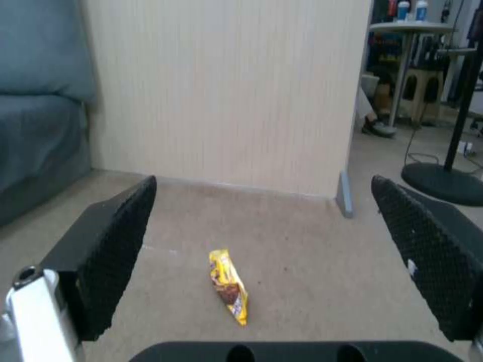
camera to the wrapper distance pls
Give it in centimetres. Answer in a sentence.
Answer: It's 64.3 centimeters away.
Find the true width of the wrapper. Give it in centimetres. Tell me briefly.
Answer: roughly 6.9 centimeters
